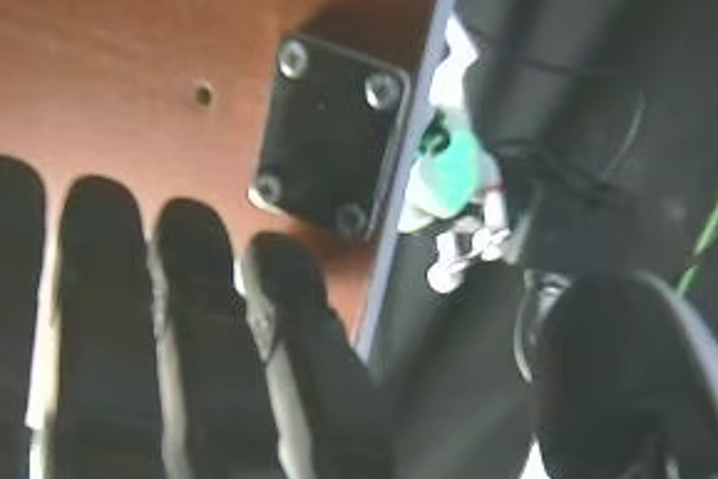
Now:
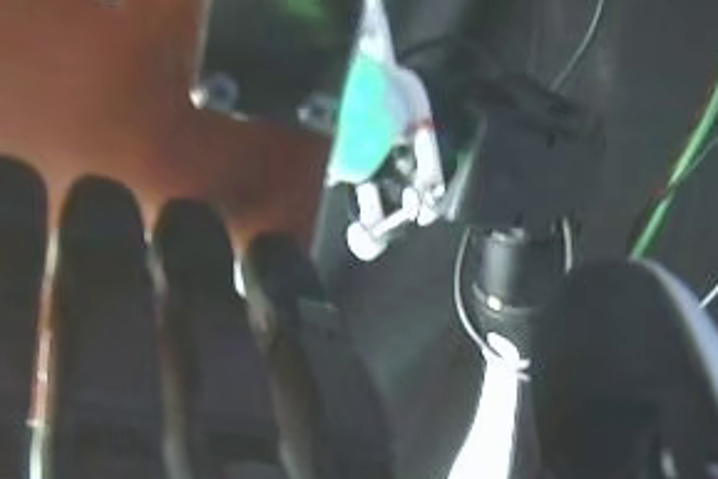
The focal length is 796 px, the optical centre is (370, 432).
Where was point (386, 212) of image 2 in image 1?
[460, 254]
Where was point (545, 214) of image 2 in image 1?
[589, 268]
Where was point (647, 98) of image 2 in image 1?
[700, 210]
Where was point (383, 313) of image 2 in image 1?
[456, 393]
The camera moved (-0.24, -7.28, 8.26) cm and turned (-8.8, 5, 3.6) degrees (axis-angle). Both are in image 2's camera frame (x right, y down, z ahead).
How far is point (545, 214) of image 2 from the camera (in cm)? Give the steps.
Same point in image 1: (589, 268)
Lens distortion: small
Corrected for the turn = (589, 268) rotated by (8.8, -5, -3.6) degrees = (509, 128)
Parallax in y = 128 - 214 = -86 px
Pixels from centre = 128 - 432 = -304 px
Depth = (focal length * move down - pixels from centre * move ahead) / parallax = (796 * (-7.28) - (-304) * 8.26) / (-86) = (-5794.88 - (-2511.04)) / (-86) = -3283.84 / (-86) = 38.2 cm
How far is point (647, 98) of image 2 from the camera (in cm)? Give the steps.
Same point in image 1: (700, 210)
Lens distortion: too large to triangulate
Depth by eye: about 82.4 cm
